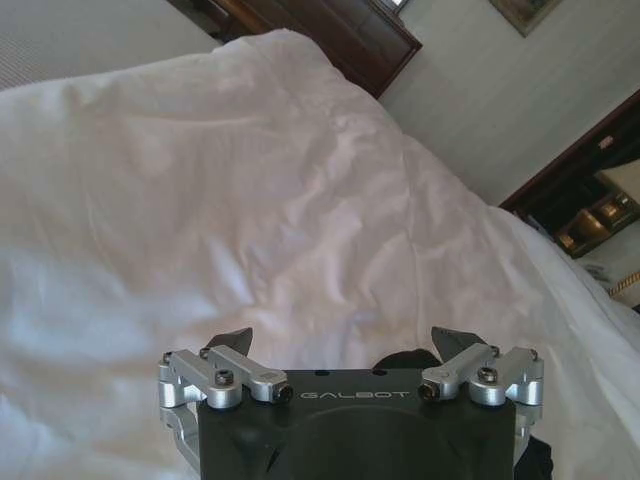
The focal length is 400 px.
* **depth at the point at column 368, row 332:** 41 cm
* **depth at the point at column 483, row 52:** 300 cm
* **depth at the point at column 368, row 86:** 277 cm
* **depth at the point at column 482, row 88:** 313 cm
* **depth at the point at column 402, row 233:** 67 cm
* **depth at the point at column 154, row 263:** 29 cm
